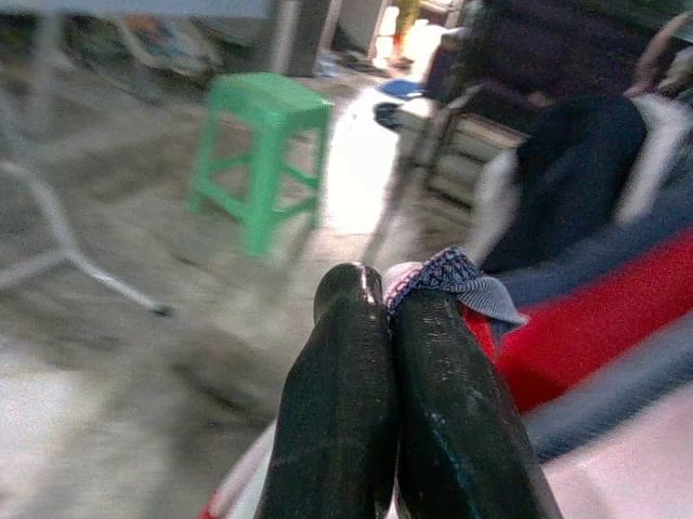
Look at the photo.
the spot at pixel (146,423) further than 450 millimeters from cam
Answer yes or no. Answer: Yes
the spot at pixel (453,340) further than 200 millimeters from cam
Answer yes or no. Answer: No
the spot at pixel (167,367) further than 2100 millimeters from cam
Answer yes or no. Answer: No
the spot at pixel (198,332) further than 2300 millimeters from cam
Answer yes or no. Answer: No
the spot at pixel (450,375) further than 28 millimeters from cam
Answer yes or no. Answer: Yes
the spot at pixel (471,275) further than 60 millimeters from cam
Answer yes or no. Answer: Yes
